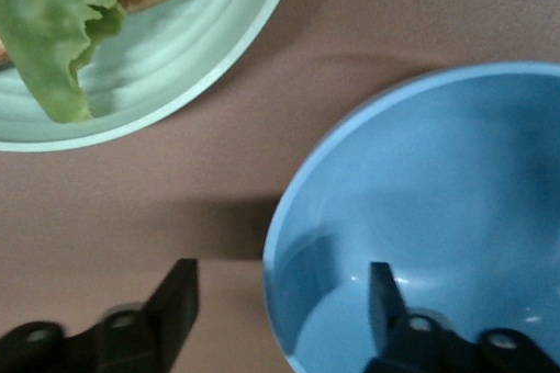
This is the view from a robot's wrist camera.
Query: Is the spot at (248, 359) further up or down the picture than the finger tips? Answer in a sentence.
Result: The spot at (248, 359) is further down in the picture.
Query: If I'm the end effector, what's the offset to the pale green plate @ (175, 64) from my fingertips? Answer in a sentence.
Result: The pale green plate @ (175, 64) is 3.6cm left, 8.8cm up and 0.9cm back.
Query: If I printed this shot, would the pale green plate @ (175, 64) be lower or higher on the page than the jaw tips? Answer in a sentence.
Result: In the shot, the pale green plate @ (175, 64) appears higher than the jaw tips.
